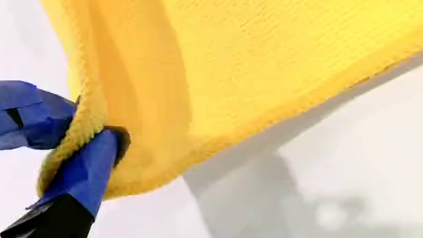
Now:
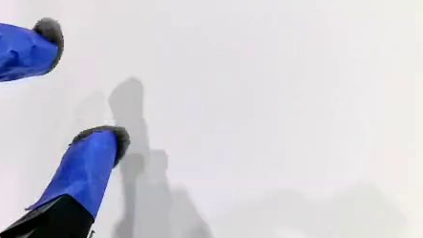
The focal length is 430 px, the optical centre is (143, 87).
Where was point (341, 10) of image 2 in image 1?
out of view
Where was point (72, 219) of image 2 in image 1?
on the gripper
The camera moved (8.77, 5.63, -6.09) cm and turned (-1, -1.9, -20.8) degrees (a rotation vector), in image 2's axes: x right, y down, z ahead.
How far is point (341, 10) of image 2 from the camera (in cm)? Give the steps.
Same point in image 1: out of view, so can't triangulate
Depth ≈ 13.0 cm
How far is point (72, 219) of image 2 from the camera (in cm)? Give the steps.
Same point in image 1: it moves with the camera, so can't triangulate
Depth ≈ 9.7 cm
